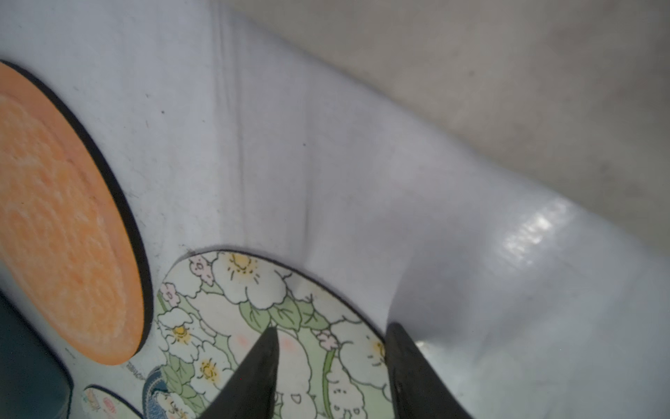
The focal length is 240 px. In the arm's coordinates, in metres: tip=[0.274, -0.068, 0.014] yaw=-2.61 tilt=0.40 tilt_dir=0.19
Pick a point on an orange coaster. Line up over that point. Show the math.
Orange coaster: pixel (73, 256)
Going straight down, the gripper lands at: (338, 327)
Error right in the image ≈ -0.195 m
Error up in the image ≈ -0.007 m (measured parallel to the ground, though from here the point appears above the landing spot)
Image right, in the arm's axes = (cos(yaw), sin(yaw)) = (cos(-2.61), sin(-2.61)) = (-0.862, -0.507)
Image up, in the arm's axes = (-sin(yaw), cos(yaw)) = (0.507, -0.862)
Move = error right * image right + error up * image up = -0.195 * (-0.862, -0.507) + (-0.007) * (0.507, -0.862) = (0.165, 0.105) m
Goal = tip + move = (0.274, -0.068) + (0.165, 0.105) = (0.439, 0.037) m
Distance to move = sqrt(0.165^2 + 0.105^2) = 0.196 m
Lined up before the move (within 0.02 m)? 0.196 >= 0.02, so no
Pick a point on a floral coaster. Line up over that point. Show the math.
Floral coaster: pixel (226, 294)
Going straight down, the gripper lands at: (338, 327)
Error right in the image ≈ -0.062 m
Error up in the image ≈ -0.002 m
Image right, in the arm's axes = (cos(yaw), sin(yaw)) = (cos(-2.61), sin(-2.61)) = (-0.862, -0.507)
Image up, in the arm's axes = (-sin(yaw), cos(yaw)) = (0.507, -0.862)
Move = error right * image right + error up * image up = -0.062 * (-0.862, -0.507) + (-0.002) * (0.507, -0.862) = (0.052, 0.033) m
Goal = tip + move = (0.274, -0.068) + (0.052, 0.033) = (0.326, -0.035) m
Distance to move = sqrt(0.052^2 + 0.033^2) = 0.062 m
Lined up before the move (within 0.02 m)? 0.062 >= 0.02, so no
